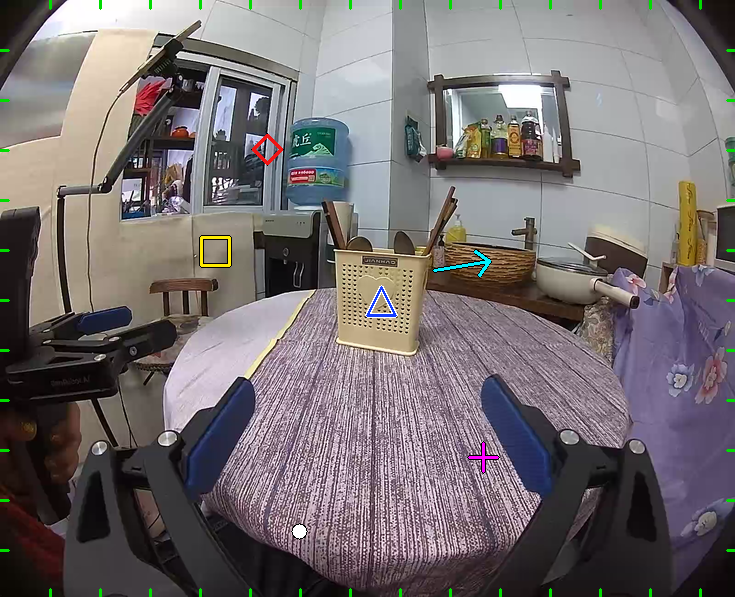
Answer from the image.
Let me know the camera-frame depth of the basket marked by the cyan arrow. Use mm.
909
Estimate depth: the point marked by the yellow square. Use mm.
1038
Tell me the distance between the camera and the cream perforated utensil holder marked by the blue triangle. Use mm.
422
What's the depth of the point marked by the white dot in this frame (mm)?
141
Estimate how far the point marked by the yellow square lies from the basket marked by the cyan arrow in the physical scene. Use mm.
1057
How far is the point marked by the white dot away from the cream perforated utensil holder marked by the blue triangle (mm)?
328
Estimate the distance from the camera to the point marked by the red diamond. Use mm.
1158
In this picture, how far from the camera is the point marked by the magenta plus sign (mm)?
215
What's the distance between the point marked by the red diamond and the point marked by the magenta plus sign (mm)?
1403
